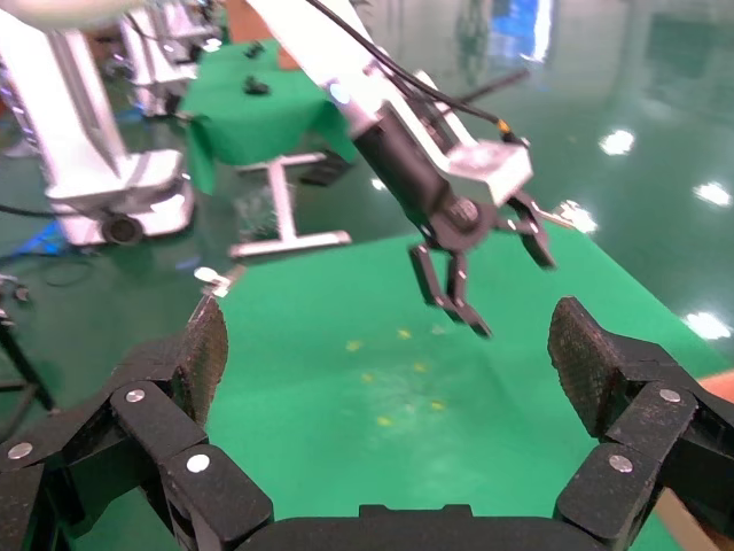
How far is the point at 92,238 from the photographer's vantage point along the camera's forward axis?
2256mm

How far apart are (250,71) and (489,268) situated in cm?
180.8

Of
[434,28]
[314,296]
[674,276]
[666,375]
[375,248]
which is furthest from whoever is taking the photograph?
[434,28]

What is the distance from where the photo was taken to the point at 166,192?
236.6 centimetres

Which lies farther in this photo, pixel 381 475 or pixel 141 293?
pixel 141 293

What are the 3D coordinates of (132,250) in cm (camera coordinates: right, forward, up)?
(-106.5, 223.5, 11.2)

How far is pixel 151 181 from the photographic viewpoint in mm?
2308

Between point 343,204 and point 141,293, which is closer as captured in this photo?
point 141,293

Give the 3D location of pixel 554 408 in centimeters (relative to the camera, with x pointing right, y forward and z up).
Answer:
(20.3, 54.6, -14.4)

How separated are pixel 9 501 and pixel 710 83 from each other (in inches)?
161.09

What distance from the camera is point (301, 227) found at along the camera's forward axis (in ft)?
7.308

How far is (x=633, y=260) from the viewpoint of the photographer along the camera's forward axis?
75.42 inches

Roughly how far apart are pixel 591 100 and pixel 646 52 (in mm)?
1017

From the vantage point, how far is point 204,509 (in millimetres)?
71

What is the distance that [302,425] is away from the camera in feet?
1.776

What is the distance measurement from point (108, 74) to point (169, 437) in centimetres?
520.7

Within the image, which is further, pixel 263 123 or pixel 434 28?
pixel 434 28

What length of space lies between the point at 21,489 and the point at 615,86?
380.5cm

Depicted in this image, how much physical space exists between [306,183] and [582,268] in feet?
6.608

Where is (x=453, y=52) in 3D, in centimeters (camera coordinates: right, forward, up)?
(62.2, 363.7, 161.1)

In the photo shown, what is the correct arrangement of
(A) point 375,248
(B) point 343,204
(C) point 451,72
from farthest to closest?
(C) point 451,72 > (B) point 343,204 > (A) point 375,248

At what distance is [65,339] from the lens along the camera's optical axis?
175.0 cm

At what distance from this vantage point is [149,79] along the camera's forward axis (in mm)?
3987
